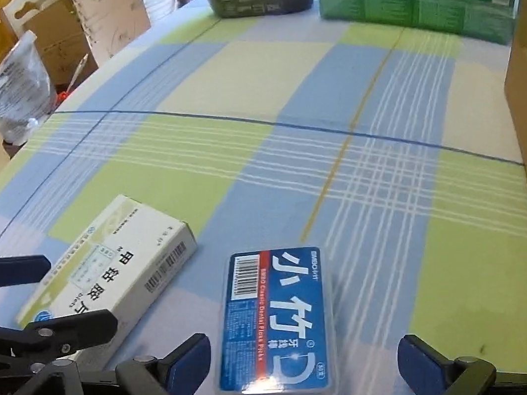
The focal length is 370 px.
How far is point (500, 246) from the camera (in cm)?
21.8
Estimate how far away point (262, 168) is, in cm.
28.3
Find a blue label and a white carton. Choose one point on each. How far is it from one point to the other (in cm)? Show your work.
Blue label: at (273, 348), depth: about 16.1 cm
White carton: at (132, 249), depth: about 21.3 cm
Gap across the image: about 10.2 cm
Depth gap = 21.3 - 16.1 = 5.2 cm
Distance = sqrt(gap across the image^2 + depth gap^2) = sqrt(10.2^2 + 5.2^2) = 11.4 cm
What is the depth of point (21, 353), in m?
0.120
